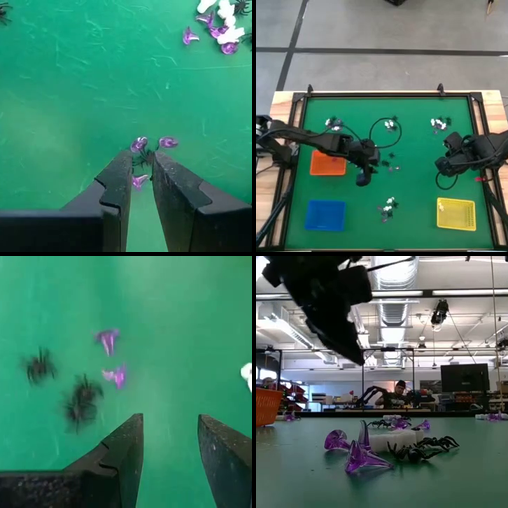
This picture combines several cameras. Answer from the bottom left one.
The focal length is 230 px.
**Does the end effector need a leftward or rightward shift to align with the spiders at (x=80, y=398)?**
Left.

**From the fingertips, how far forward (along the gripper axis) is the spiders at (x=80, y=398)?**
8.3 centimetres.

